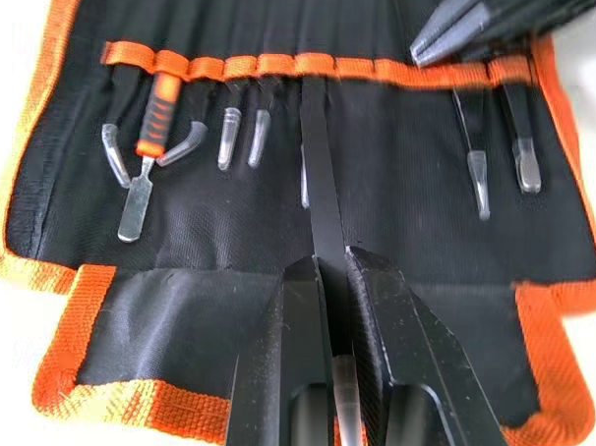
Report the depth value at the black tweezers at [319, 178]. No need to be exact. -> 11 cm.
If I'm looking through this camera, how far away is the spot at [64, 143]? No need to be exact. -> 14 cm.
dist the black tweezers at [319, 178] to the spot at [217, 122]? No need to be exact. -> 6 cm.
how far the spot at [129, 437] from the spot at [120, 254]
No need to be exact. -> 6 cm.
